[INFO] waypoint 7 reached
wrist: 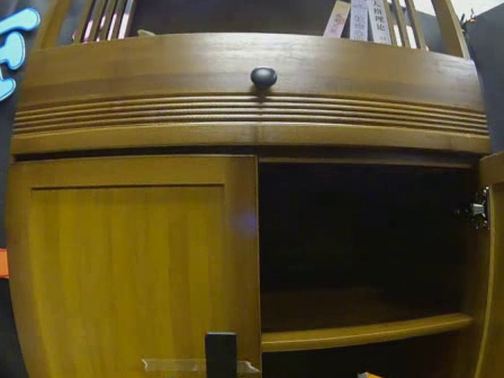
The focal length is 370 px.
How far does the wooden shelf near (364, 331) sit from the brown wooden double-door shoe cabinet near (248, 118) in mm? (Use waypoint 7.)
Around 268 millimeters, point to point.
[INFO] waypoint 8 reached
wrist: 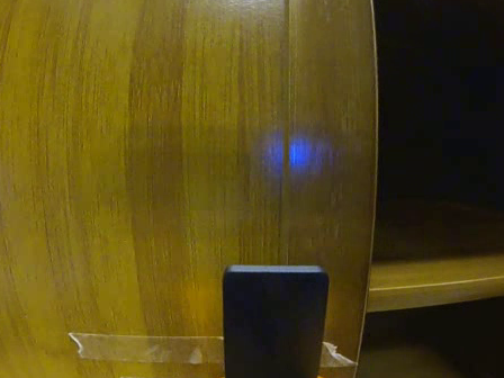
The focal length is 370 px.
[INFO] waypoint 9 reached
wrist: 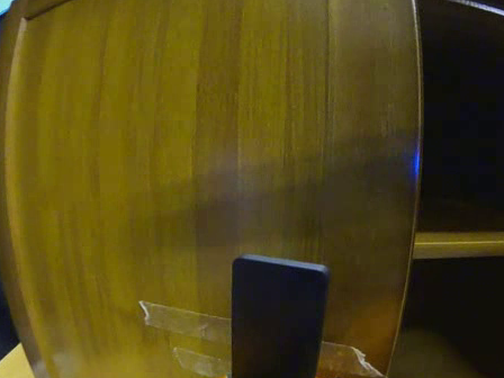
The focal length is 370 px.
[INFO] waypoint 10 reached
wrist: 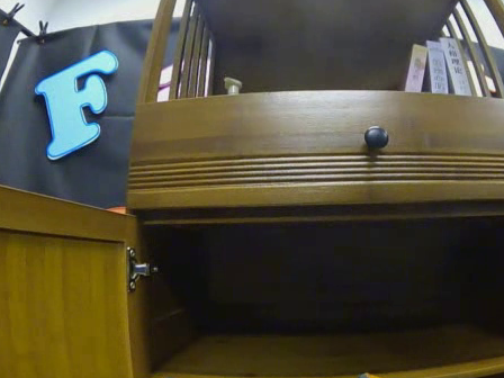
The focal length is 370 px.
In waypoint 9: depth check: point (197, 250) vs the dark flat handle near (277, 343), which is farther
Point (197, 250) is the more distant one.
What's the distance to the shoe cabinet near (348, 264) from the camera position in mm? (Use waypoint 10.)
Maybe 662 millimeters.
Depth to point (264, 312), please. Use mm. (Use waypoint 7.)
428 millimeters.
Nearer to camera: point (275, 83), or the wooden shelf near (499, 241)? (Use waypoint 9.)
Should be point (275, 83).
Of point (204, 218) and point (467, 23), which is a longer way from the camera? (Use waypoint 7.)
I'd go with point (467, 23).
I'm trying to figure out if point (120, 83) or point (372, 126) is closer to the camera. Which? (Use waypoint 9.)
Point (372, 126) is closer to the camera.
